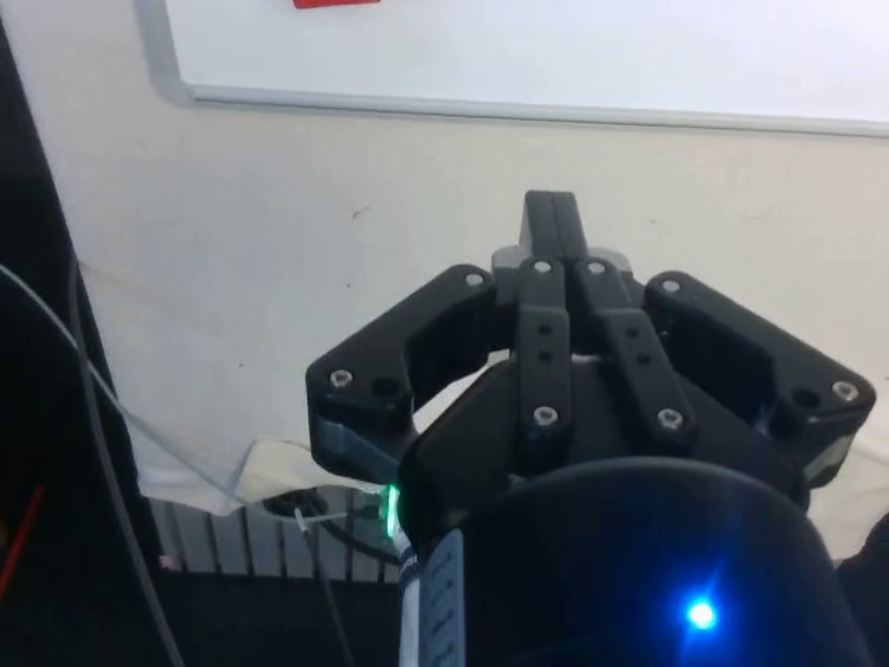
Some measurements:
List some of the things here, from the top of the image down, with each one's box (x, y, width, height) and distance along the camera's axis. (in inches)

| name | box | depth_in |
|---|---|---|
| whiteboard | [165, 0, 724, 135] | 21.7 |
| red object | [0, 486, 44, 113] | 41.2 |

